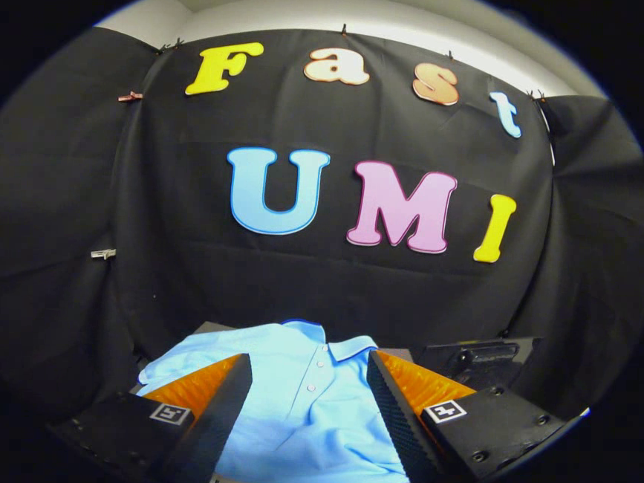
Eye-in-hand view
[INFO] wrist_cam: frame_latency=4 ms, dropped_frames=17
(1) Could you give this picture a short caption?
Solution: Robot gripper reaching toward a shirt
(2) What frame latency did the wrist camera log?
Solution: 4 ms
(3) Of the point at [150, 111] and the point at [140, 334], which one is farther from the camera?
Solution: The point at [140, 334].
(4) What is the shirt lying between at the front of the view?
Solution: the two gripper fingers
(5) Can you tell me whether the point at [199, 408] or the point at [369, 167] is closer to the camera?
Solution: The point at [199, 408].
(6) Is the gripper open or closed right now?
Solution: The gripper is open, with a wide gap between its two fingers.
